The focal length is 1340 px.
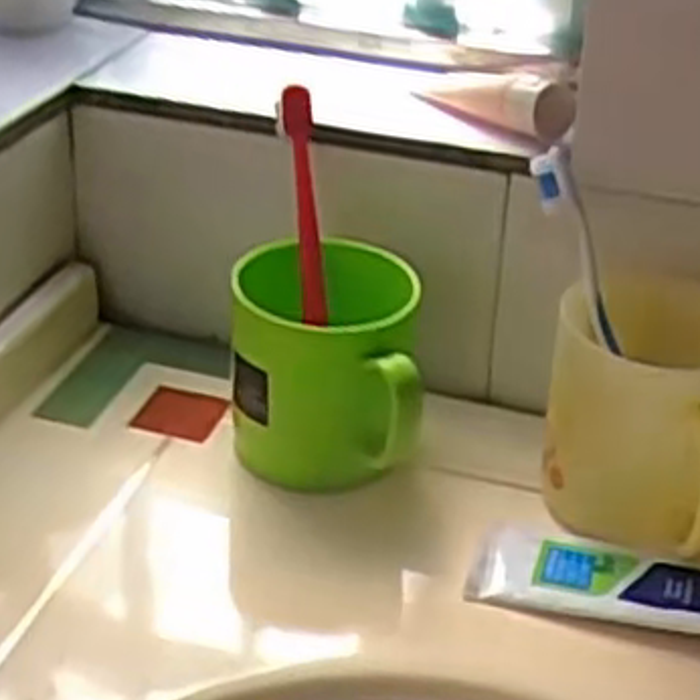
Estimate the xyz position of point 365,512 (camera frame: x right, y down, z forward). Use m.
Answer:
(0.007, 0.078, 0.641)

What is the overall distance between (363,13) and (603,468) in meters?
0.30

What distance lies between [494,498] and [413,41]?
258mm

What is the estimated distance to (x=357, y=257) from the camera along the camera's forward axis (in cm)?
62.9

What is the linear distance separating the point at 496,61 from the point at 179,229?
0.638ft

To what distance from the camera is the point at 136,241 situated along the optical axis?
0.71 metres

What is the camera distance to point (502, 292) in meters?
0.67

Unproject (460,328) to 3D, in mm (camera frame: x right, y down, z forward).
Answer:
(57, -11, 686)

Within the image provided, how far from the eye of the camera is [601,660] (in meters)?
0.54

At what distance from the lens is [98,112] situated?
26.93 inches

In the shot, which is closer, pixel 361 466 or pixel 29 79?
pixel 361 466

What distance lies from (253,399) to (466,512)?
11.9 centimetres

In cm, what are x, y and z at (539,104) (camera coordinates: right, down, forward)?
(8.9, -11.6, 62.8)

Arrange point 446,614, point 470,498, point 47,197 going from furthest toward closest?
point 47,197 → point 470,498 → point 446,614

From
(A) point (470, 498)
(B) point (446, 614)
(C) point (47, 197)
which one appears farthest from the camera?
(C) point (47, 197)

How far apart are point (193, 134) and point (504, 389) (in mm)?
204

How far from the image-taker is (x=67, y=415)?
0.67 meters

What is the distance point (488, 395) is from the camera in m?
0.70

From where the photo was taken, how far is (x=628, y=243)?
61.9 centimetres

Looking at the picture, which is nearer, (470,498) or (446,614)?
(446,614)

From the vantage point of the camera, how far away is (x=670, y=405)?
1.775 ft

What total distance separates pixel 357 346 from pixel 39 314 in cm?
20.8

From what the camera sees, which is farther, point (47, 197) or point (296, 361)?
point (47, 197)
